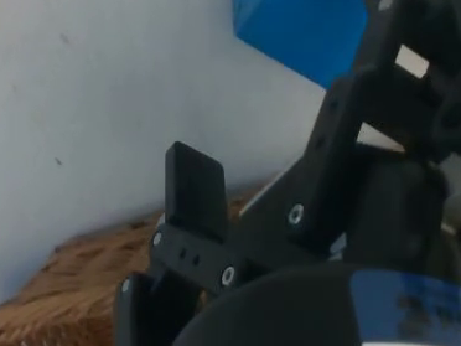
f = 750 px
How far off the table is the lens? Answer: 26.9 centimetres
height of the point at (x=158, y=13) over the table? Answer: 0.0 centimetres
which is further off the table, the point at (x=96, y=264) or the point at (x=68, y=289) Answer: the point at (x=68, y=289)
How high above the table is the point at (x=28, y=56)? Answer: 0.0 centimetres
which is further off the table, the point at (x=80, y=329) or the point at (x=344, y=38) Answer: the point at (x=344, y=38)
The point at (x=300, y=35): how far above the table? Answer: 5.4 centimetres
